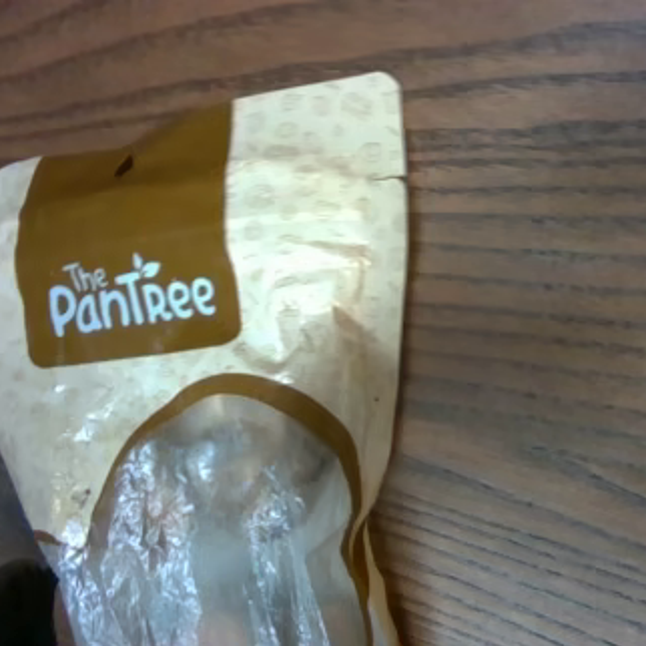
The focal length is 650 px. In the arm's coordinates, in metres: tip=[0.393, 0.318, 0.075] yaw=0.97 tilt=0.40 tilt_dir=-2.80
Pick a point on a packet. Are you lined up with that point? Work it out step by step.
Packet: pixel (183, 261)
Spot straight below the gripper: (499, 435)
Offset right in the picture ≈ -0.075 m
Offset up in the picture ≈ 0.044 m
Picture right, in the arm's axes = (cos(yaw), sin(yaw)) = (cos(0.97), sin(0.97)) = (0.565, 0.825)
Picture up, in the arm's axes = (-sin(yaw), cos(yaw)) = (-0.825, 0.565)
Move = offset right * picture right + offset up * picture up = -0.075 * (0.565, 0.825) + 0.044 * (-0.825, 0.565) = (-0.079, -0.037) m
Target = tip + move = (0.393, 0.318) + (-0.079, -0.037) = (0.314, 0.281) m
Length of the move = sqrt((-0.079)^2 + (-0.037)^2) = 0.087 m
Lined up (within 0.02 m)? 0.087 >= 0.02, so no
